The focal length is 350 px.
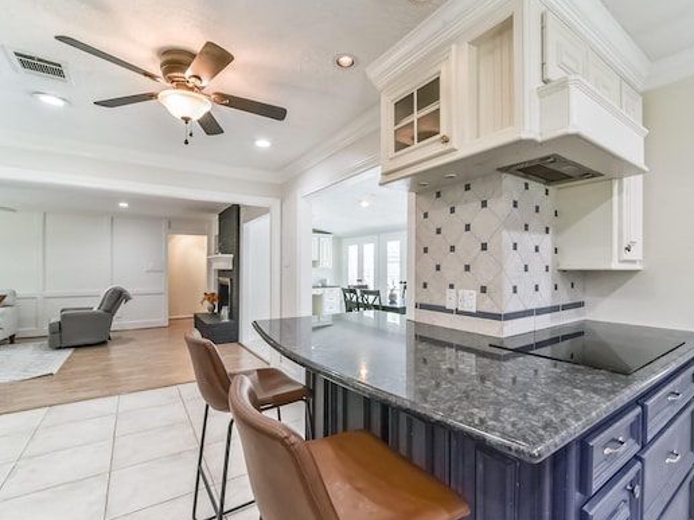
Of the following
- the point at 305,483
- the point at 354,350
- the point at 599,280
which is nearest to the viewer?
the point at 305,483

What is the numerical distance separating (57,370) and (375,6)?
5136mm

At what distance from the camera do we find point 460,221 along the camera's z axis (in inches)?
70.2

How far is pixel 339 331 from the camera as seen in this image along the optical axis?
1731mm

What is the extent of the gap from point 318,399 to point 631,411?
3.91ft

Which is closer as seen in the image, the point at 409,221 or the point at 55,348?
the point at 409,221

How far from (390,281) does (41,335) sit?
687 centimetres

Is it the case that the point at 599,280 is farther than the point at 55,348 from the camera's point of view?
No

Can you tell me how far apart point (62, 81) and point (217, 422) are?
2.54 meters

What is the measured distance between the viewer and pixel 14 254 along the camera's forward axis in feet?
22.0

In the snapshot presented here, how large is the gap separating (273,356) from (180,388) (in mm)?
1115

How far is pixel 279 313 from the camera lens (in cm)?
428

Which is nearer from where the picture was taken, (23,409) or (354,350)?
(354,350)

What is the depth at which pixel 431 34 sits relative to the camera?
4.92ft

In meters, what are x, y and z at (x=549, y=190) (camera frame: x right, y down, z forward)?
(1.12, -0.38, 1.82)

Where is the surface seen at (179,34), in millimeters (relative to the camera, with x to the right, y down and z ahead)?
(-813, -1115, 1806)

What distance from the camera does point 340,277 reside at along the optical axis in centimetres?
1054

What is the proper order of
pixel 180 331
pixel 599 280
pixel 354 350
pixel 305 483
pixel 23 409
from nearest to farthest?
pixel 305 483
pixel 354 350
pixel 599 280
pixel 23 409
pixel 180 331

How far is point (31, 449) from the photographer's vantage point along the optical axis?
99.6 inches

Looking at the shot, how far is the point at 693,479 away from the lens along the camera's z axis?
136 cm

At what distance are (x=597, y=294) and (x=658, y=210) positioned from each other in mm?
553

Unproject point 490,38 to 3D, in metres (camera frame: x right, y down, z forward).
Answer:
(0.58, -0.88, 1.34)

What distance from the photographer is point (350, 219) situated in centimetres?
730
